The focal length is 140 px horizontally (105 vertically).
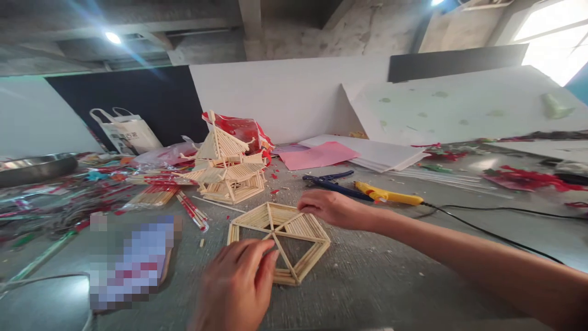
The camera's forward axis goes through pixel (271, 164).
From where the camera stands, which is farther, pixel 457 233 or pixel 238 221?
pixel 238 221

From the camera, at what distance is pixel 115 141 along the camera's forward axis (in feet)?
2.772

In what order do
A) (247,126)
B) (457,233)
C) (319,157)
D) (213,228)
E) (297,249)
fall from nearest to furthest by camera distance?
1. (457,233)
2. (297,249)
3. (213,228)
4. (319,157)
5. (247,126)

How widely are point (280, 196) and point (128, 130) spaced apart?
1.002 metres

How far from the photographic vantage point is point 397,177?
0.449m

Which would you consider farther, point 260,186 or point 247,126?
point 247,126

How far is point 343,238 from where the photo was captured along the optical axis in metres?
0.261

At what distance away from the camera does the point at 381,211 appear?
0.684ft

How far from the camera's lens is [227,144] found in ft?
1.142

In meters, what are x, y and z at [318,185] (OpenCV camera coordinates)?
(0.135, 0.079, 0.418)

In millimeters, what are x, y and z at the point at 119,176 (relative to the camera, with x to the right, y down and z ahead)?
(-649, 70, 617)

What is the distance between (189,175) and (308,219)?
30.4 cm

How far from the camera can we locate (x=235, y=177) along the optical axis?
35.6 cm

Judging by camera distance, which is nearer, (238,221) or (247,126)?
(238,221)

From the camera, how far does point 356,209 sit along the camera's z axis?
211 millimetres

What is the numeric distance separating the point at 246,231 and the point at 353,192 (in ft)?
0.919

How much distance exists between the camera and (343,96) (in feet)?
2.728

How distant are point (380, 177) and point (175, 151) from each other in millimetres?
856

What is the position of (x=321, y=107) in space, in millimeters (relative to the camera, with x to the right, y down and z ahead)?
(304, -462, 881)

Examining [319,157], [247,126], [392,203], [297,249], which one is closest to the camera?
[297,249]

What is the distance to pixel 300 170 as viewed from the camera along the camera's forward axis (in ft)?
1.790

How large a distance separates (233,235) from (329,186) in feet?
0.938

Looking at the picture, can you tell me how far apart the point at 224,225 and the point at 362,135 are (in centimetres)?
93.1
